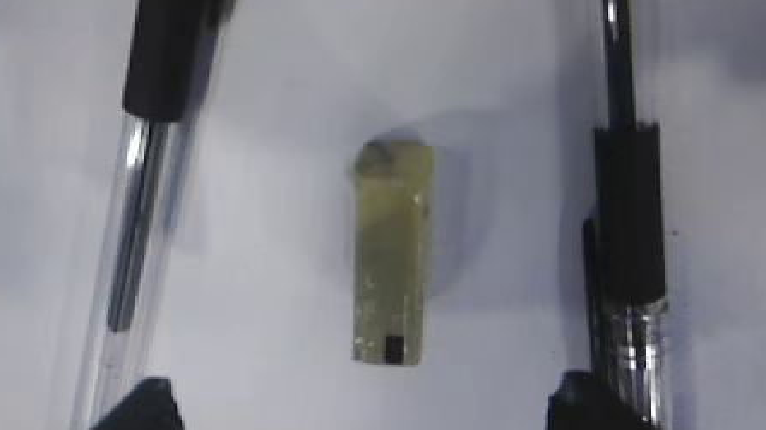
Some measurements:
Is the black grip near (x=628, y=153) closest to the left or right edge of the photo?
right
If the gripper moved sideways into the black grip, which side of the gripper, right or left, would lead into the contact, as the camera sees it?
right
